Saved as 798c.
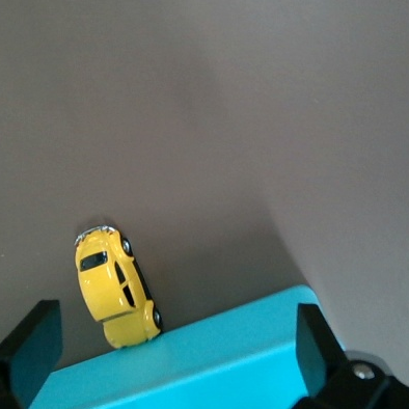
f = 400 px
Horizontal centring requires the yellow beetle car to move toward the right.
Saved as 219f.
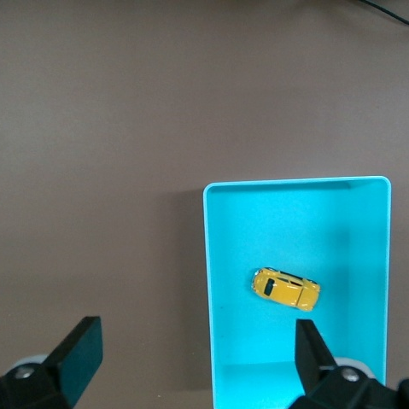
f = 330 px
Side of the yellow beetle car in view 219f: right.
